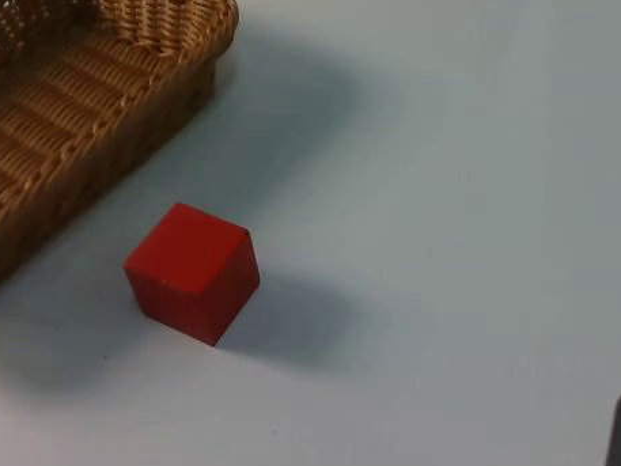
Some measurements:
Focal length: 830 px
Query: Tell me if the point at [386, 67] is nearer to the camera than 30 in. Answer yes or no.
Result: Yes.
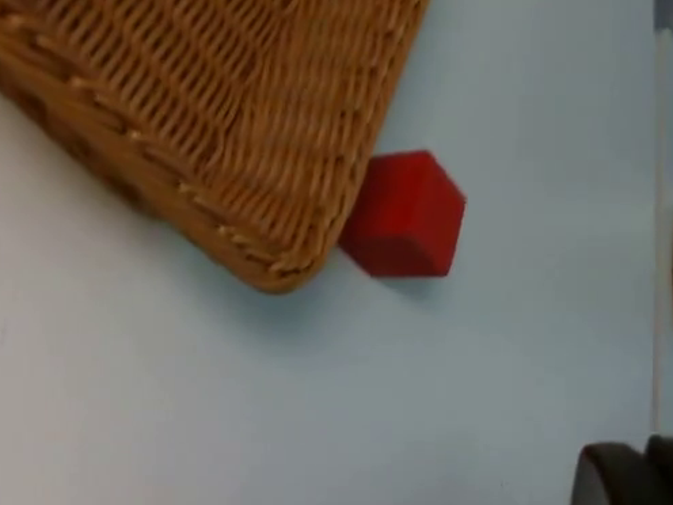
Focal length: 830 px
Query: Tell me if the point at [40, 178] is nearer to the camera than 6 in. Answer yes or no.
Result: No.
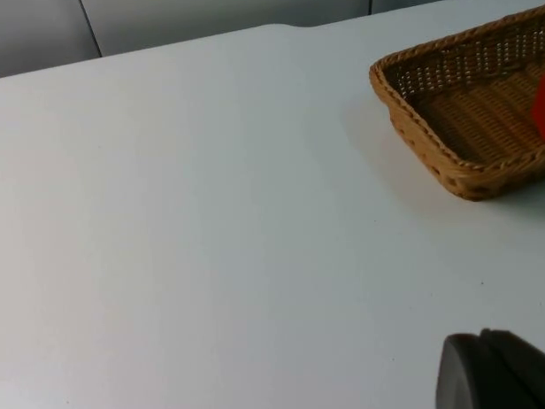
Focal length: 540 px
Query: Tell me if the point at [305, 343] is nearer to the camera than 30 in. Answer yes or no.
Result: Yes.
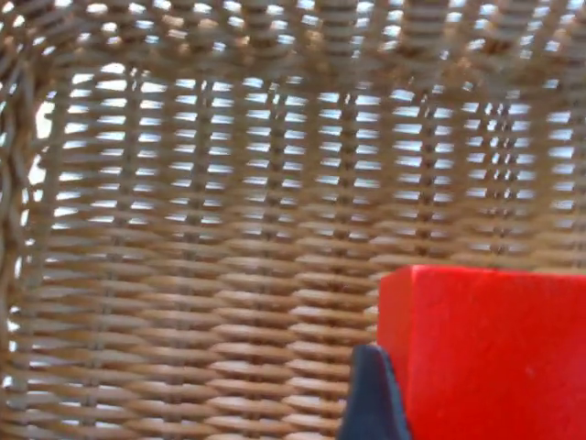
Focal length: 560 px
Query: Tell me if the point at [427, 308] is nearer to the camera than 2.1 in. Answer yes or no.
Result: No.
